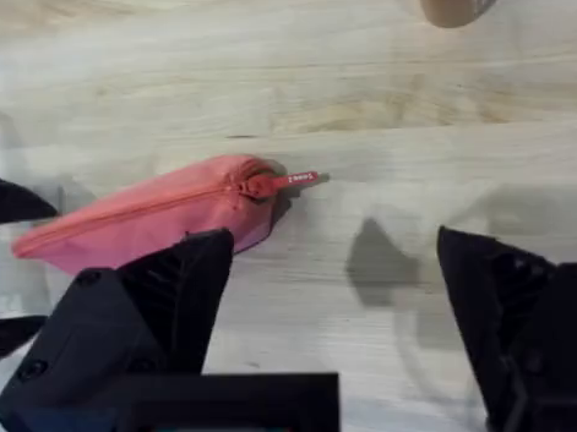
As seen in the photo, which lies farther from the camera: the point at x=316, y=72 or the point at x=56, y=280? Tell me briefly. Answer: The point at x=56, y=280 is more distant.
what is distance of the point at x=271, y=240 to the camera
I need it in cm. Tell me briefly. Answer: About 41.2 cm.
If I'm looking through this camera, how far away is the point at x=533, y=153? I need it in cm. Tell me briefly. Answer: The point at x=533, y=153 sits about 33.4 cm away.
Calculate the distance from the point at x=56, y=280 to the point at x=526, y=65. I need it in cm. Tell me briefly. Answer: Somewhere around 49.9 cm.
